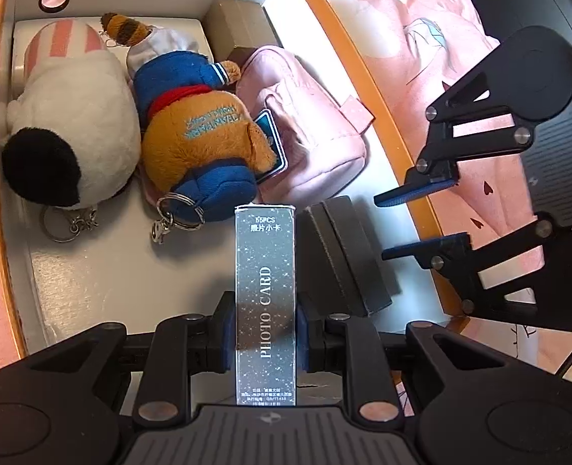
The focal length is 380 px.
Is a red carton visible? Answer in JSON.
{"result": false}

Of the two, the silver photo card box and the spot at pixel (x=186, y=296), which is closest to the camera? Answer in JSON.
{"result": "silver photo card box"}

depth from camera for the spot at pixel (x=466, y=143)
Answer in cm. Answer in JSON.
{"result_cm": 15.4}

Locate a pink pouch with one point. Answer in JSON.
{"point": [309, 127]}

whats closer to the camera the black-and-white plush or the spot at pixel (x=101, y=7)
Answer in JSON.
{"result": "black-and-white plush"}

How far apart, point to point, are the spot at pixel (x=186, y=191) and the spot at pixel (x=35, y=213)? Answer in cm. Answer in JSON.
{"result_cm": 10.0}

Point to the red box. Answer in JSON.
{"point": null}

